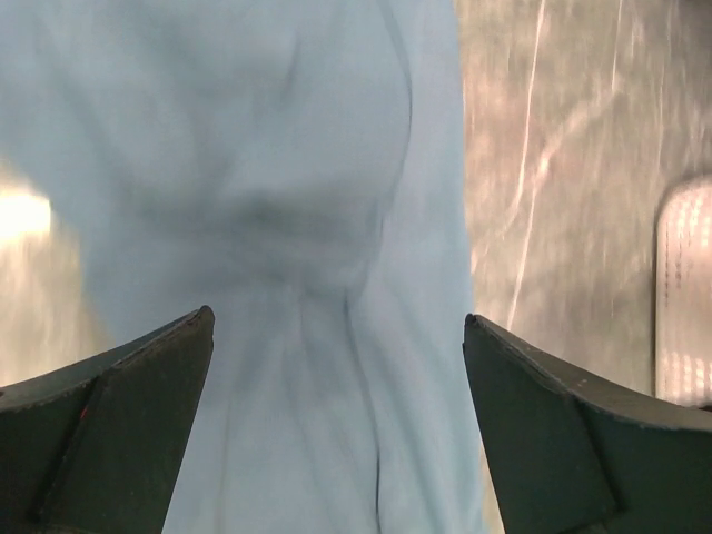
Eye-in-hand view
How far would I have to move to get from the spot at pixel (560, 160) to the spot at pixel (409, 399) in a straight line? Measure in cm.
Somewhere around 25.5 centimetres.
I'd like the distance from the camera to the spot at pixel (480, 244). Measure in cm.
I'd say 35.2 centimetres.
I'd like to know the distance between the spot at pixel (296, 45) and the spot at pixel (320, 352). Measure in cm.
About 19.1 centimetres, straight-line.
